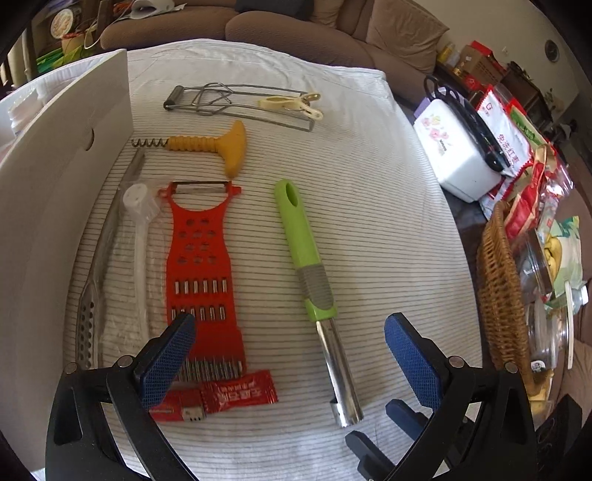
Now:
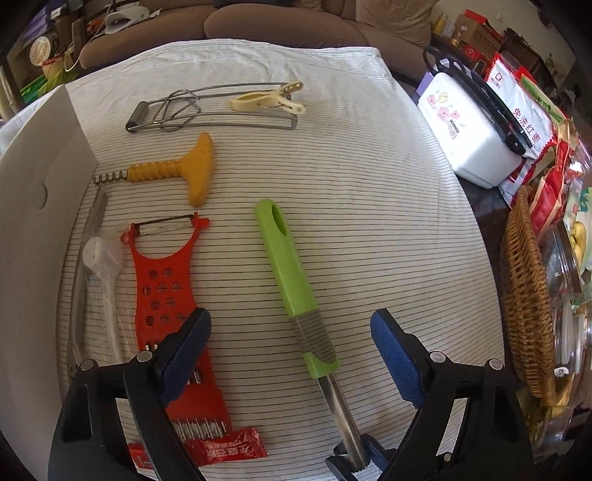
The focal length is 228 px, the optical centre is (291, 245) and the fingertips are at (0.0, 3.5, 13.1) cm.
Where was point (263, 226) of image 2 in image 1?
[280, 198]
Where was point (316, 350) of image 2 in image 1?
[318, 299]
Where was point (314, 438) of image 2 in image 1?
[316, 387]
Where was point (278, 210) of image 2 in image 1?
[292, 188]
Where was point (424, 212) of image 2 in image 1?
[411, 211]
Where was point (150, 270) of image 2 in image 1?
[187, 219]
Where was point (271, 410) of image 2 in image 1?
[280, 354]
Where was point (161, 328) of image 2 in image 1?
[193, 266]
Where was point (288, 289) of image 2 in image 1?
[297, 248]
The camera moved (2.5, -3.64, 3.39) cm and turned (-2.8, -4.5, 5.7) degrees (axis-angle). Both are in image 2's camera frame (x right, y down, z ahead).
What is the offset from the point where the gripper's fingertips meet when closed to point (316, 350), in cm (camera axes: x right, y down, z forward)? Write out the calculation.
Match in image 1: (318, 299)
Lens distortion: too large to triangulate
Estimated depth ≈ 12.0 cm
Right of the camera ≈ 1.5 cm
Down from the camera ≈ 6.0 cm
From the fingertips = (right, down, depth) − fingertips = (1.5, 6.0, 12.0) − (0.0, 3.5, 13.1) = (1.5, 2.5, -1.1) cm
Between the fingers? no
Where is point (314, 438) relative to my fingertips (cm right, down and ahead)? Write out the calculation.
Match in image 1: (316, 387)
Lens distortion: too large to triangulate
Estimated depth ≈ 11.1 cm
Right of the camera ≈ 1.6 cm
Down from the camera ≈ 12.8 cm
From the fingertips = (right, down, depth) − fingertips = (1.6, 12.8, 11.1) − (0.0, 3.5, 13.1) = (1.6, 9.3, -2.0) cm
Between the fingers? no
